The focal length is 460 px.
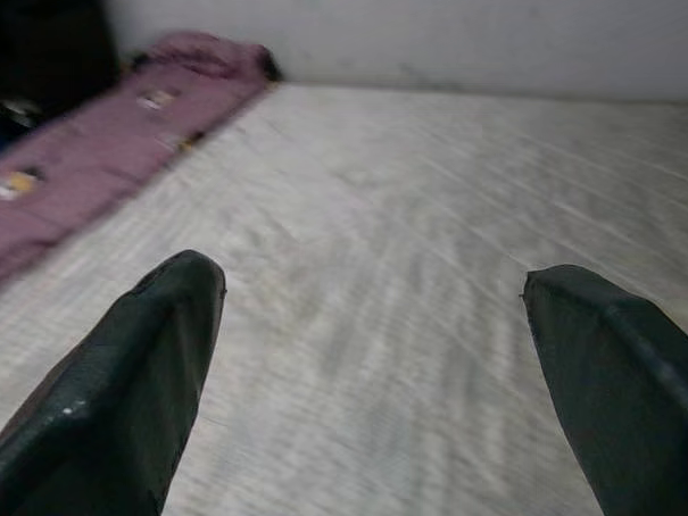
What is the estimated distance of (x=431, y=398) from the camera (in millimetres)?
528

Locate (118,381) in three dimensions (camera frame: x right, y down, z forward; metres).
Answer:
(-0.029, 0.016, 0.058)

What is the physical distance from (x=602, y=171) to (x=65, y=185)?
1072 mm

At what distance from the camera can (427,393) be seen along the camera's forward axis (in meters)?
0.53

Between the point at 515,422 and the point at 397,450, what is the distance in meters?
0.13

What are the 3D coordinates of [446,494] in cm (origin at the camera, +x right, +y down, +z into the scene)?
(9.8, 22.7, 44.4)

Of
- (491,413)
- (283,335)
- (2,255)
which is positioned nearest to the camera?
(491,413)

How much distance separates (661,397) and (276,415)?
19.46 inches

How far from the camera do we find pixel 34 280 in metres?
0.72

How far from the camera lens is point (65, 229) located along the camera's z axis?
0.80m

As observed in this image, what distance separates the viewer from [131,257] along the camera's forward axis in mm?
757

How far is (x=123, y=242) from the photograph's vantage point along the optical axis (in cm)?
79.0

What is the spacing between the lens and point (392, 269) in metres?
0.71

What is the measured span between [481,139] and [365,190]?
0.35 metres

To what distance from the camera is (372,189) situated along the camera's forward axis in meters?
0.90

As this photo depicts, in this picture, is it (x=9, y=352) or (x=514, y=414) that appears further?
(x=9, y=352)

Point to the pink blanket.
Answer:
(110,115)

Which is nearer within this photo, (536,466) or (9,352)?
(536,466)
